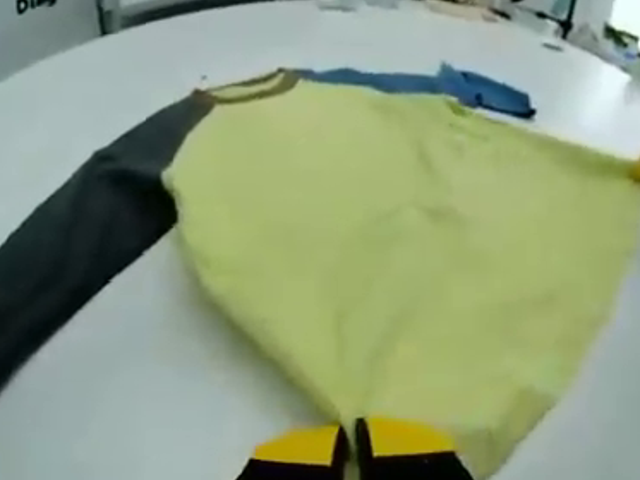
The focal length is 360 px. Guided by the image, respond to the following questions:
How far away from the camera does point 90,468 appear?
12.1cm

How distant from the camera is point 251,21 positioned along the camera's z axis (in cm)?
72.9

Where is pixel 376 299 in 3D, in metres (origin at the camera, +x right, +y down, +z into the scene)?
(0.028, 0.029, 0.178)

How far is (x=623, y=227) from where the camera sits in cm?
22.5

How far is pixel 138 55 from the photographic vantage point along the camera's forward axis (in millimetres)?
549

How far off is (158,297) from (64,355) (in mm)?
69

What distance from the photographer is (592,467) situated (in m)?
0.123

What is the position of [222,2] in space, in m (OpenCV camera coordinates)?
(-0.731, -1.708, 2.162)

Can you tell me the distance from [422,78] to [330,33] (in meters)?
0.292

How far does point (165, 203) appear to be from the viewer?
0.812 ft

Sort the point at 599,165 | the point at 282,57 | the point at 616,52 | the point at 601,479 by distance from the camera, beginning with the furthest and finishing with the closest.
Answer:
the point at 616,52 → the point at 282,57 → the point at 599,165 → the point at 601,479

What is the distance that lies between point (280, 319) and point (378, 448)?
3.59 inches

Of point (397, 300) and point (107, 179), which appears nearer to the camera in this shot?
point (397, 300)

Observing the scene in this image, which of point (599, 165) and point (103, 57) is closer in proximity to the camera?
point (599, 165)

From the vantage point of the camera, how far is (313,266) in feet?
0.638

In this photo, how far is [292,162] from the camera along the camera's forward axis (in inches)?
11.01

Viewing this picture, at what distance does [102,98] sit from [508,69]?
2.374 ft

